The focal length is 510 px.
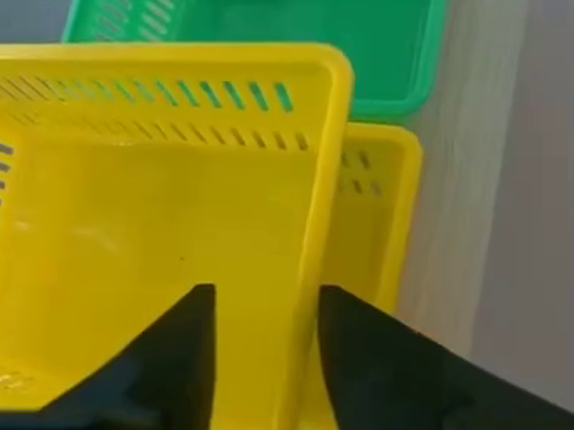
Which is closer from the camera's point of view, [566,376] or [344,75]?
[344,75]

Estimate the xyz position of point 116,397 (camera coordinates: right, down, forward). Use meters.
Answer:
(-0.020, 0.022, 0.058)

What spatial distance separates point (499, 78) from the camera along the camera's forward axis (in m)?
0.346

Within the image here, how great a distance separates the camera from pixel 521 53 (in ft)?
1.130

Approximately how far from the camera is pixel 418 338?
0.080 m

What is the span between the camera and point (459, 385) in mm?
66

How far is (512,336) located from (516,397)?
0.909 feet

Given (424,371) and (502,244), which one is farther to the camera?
(502,244)

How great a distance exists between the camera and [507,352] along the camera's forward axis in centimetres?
31.5

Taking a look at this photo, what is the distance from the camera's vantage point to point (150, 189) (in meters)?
0.182

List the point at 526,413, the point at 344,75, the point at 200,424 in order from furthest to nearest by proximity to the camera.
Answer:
the point at 344,75
the point at 200,424
the point at 526,413

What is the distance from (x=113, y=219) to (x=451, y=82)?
0.852 feet

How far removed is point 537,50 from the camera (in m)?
0.342

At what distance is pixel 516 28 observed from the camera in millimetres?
349

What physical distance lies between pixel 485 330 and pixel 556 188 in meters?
0.095

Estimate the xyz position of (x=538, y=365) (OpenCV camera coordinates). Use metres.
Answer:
(0.143, 0.086, 0.309)

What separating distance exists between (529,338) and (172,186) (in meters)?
0.239
